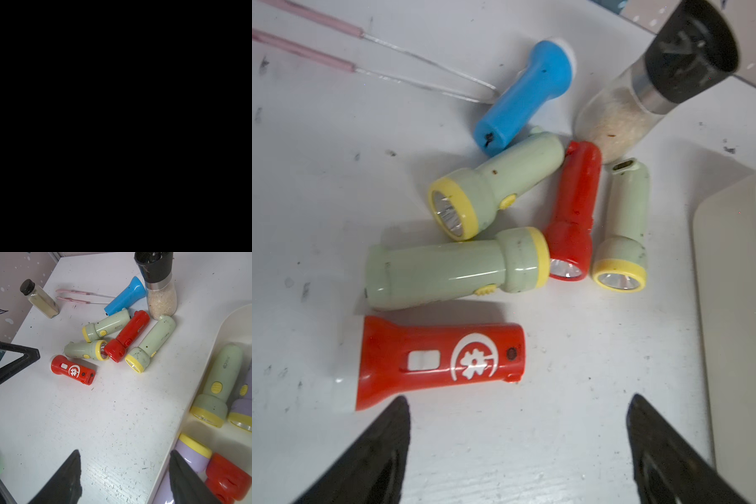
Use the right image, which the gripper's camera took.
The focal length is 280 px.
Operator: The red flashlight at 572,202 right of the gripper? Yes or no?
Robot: Yes.
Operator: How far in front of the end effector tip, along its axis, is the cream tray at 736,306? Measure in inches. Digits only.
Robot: 6.2
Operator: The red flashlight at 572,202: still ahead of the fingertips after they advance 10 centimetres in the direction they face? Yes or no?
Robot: Yes.
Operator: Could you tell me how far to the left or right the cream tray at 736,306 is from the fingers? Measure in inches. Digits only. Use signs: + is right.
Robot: 8.3
